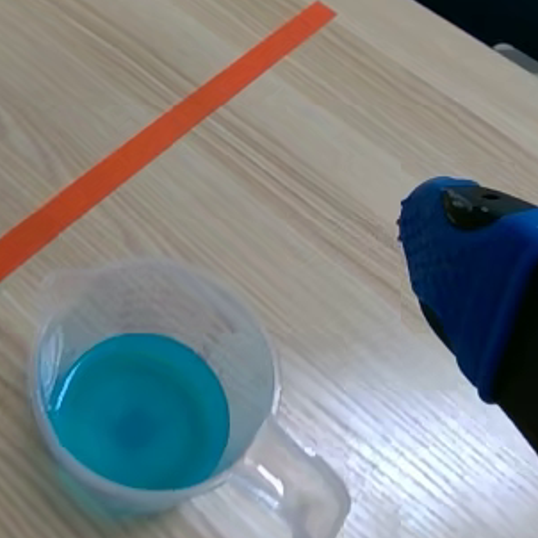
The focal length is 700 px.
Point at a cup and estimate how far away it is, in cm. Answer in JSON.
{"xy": [155, 298], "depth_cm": 31.9}
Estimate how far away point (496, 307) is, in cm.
8.9
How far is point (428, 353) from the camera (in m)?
0.373
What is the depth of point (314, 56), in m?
0.495
